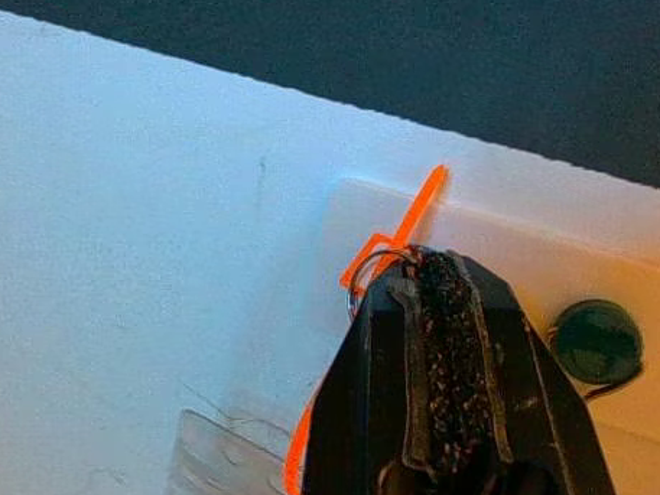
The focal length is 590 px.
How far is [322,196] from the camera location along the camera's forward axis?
5.13 inches

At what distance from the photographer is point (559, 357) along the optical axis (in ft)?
0.356

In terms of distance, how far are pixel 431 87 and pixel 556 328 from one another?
0.056m

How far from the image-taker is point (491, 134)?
0.120 metres

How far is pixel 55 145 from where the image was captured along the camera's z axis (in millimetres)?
148

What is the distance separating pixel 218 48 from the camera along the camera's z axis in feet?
0.440

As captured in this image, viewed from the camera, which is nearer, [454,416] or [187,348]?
[454,416]

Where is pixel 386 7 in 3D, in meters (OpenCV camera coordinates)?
(0.012, -0.052, 0.124)

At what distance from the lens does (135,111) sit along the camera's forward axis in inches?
5.55

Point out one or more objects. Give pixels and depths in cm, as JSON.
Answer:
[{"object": "orange strap", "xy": [405, 224], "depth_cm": 12.5}]

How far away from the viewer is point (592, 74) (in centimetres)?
11.4

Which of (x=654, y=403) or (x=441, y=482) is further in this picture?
(x=654, y=403)

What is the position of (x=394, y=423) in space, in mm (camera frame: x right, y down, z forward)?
(8, 21, 71)

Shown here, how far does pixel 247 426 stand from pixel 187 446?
0.018m

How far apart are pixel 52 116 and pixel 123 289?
4.6 centimetres

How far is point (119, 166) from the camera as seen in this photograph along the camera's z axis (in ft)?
0.473

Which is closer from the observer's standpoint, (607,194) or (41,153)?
(607,194)

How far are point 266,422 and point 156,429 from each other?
0.030 meters
